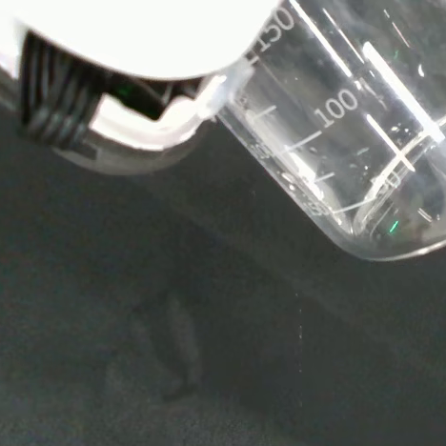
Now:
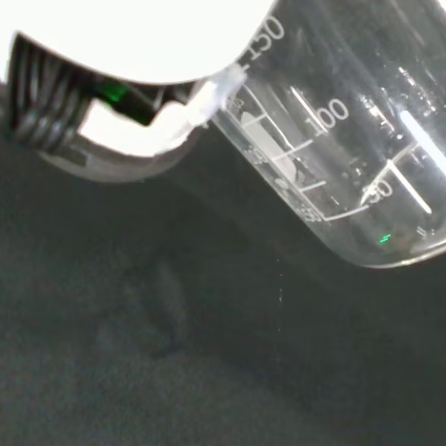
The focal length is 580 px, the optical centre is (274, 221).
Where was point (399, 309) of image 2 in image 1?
[430, 347]
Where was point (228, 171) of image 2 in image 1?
[239, 203]
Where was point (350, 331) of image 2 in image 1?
[377, 371]
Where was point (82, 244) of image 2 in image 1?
[90, 280]
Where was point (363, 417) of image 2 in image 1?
out of view
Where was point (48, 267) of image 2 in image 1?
[55, 304]
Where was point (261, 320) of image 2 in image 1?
[280, 360]
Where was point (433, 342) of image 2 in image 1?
out of view
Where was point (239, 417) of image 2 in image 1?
out of view
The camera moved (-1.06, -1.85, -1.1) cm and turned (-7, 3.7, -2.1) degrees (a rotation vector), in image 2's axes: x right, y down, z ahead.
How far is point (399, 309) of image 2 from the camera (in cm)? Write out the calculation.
Match in image 1: (430, 347)
Lens distortion: small
With the camera's turn undone = (430, 347) rotated by (7, -3.7, 2.1) degrees = (385, 278)
Shift in y = 278 − 309 = -31 px
Pixels from centre = 278 − 221 = 57 px
Depth = (focal length × move down − pixels from centre × move ahead) / shift = (580 × (-1.85) − 57 × (-1.1)) / (-31) = (-1073 − (-62.7)) / (-31) = -1010.3 / (-31) = 32.6 cm
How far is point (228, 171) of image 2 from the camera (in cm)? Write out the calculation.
Match in image 1: (239, 203)
Lens distortion: small
With the camera's turn undone = (239, 203) rotated by (7, -3.7, 2.1) degrees = (203, 129)
Shift in y = 129 − 171 = -42 px
Pixels from centre = 129 − 221 = -92 px
Depth = (focal length × move down − pixels from centre × move ahead) / shift = (580 × (-1.85) − (-92) × (-1.1)) / (-42) = (-1073 − 101.2) / (-42) = -1174.2 / (-42) = 28.0 cm
